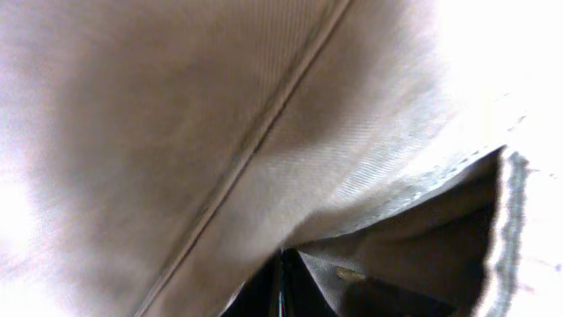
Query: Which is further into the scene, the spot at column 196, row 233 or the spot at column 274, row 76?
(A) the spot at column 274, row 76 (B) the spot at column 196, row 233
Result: (B)
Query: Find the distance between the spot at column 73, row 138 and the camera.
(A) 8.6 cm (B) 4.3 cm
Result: (A)
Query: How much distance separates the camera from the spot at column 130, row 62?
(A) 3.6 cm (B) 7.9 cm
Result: (B)
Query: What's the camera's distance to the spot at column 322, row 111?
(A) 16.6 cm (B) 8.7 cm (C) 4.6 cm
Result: (B)
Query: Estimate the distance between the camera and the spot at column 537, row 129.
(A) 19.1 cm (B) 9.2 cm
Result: (B)
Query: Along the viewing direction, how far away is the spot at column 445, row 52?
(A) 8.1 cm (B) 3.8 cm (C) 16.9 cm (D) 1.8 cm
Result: (A)
